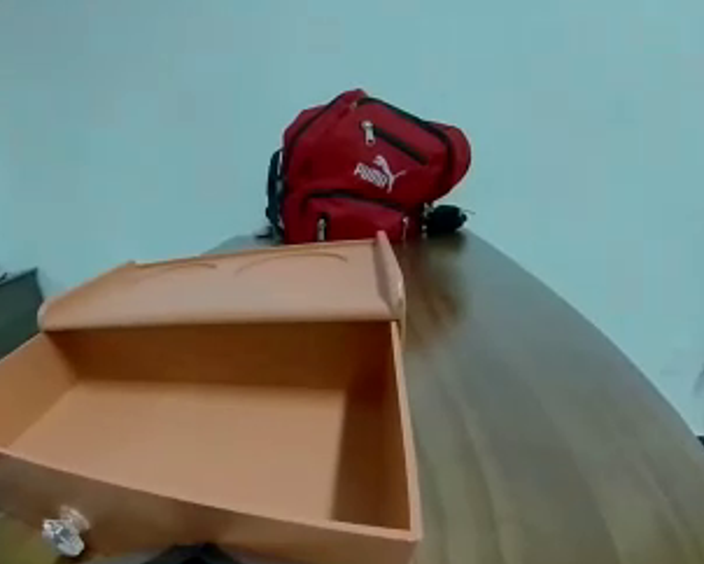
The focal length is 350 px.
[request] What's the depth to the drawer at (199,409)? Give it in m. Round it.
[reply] 0.18 m
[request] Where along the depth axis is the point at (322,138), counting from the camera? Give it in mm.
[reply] 701 mm
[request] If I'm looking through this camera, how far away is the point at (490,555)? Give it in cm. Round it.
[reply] 12 cm
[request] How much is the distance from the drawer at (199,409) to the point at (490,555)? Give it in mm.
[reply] 160 mm
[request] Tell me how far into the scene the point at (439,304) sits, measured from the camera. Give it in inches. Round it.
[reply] 15 in
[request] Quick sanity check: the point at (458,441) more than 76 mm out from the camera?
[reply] yes
